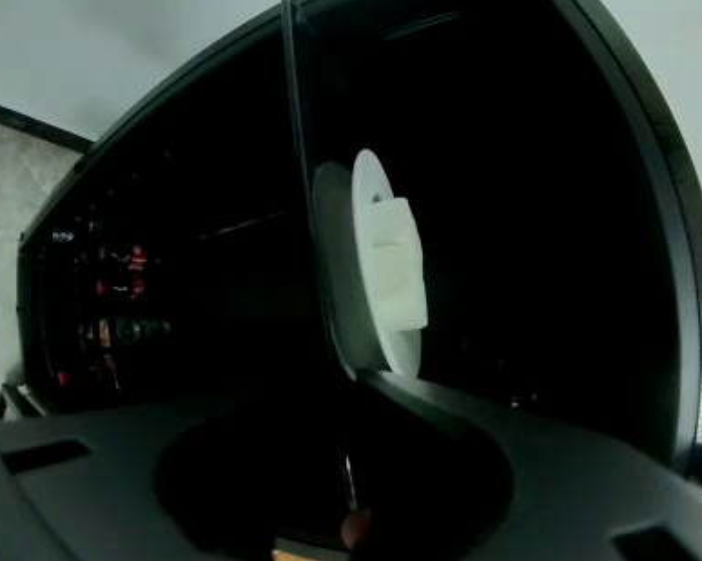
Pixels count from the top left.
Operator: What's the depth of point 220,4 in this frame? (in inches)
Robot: 11.8 in or so.
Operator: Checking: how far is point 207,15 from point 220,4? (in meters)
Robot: Approximately 0.032 m.
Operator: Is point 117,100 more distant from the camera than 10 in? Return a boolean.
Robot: True
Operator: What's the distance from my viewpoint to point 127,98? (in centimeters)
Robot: Around 43.0 cm.
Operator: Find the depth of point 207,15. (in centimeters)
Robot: Depth: 31.2 cm.
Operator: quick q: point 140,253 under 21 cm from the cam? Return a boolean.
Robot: False
